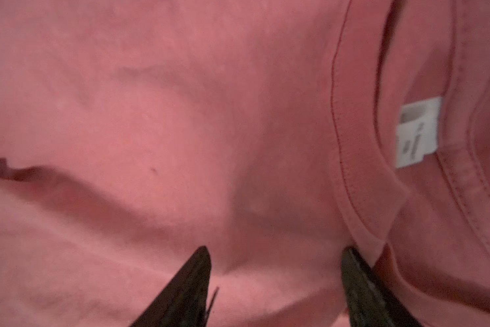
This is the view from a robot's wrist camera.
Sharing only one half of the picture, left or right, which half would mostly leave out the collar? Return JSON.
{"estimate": "left"}

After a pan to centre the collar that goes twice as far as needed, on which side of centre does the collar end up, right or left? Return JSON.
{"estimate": "left"}

